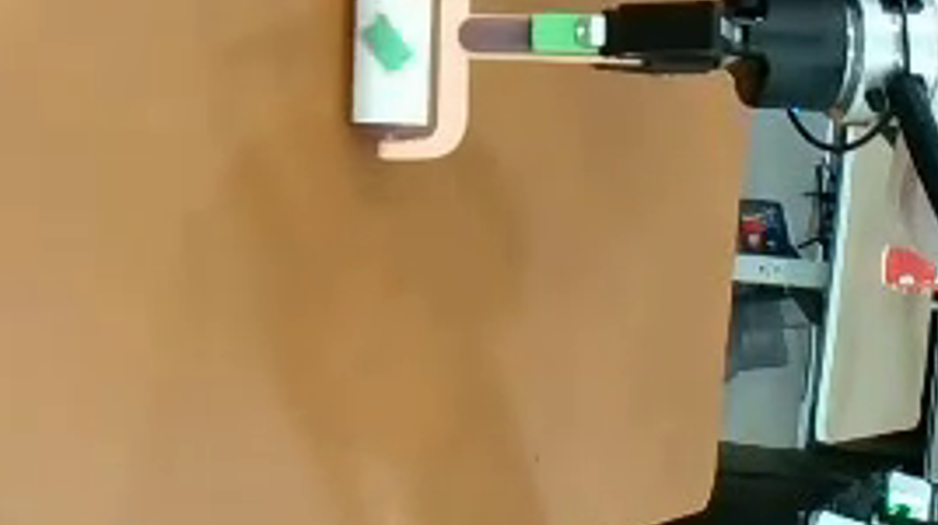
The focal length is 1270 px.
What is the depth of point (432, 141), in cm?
68.8
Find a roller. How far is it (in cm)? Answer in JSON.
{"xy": [418, 33], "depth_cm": 66.4}
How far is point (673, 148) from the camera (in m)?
1.162
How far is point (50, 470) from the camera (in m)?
0.470
